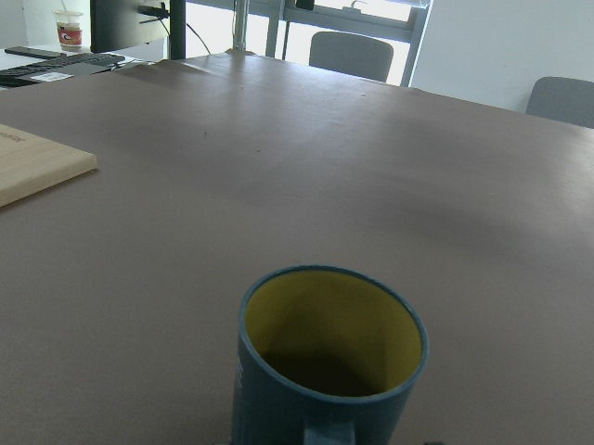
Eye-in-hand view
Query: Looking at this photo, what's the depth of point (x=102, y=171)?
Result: 0.495 m
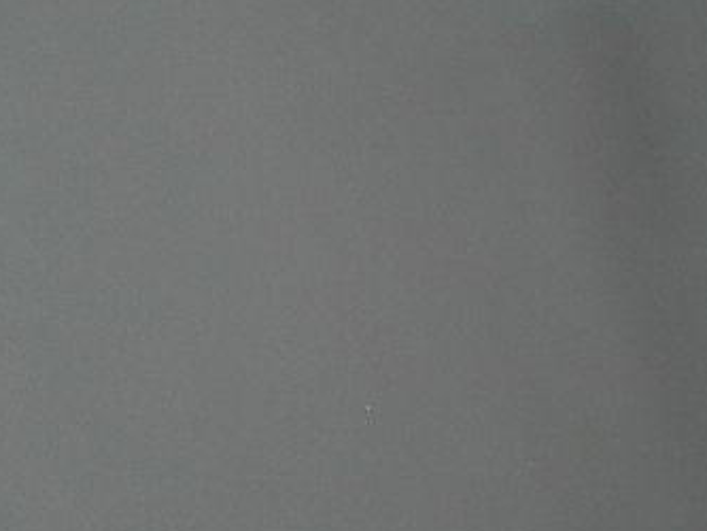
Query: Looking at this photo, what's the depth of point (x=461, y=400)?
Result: 0.373 m
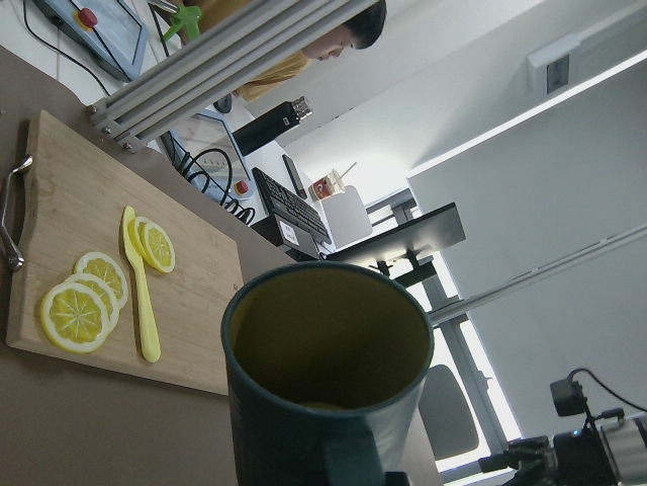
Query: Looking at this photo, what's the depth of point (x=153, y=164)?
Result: 0.621 m
